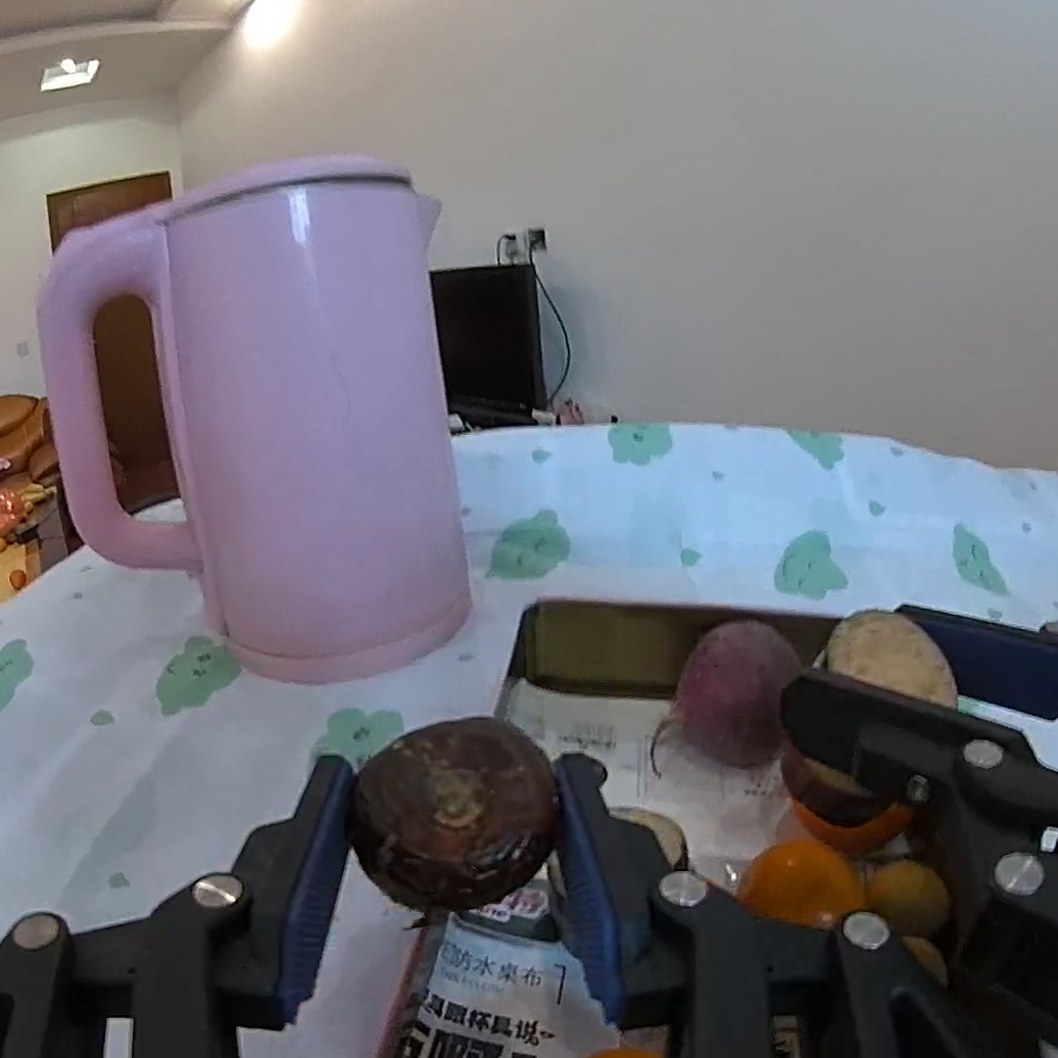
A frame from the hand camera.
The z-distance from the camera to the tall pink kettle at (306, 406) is 24 cm.
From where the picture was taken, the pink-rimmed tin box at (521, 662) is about 24 cm away.
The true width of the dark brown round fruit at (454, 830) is 4 cm.
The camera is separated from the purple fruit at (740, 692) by 19 cm.
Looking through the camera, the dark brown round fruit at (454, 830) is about 10 cm away.
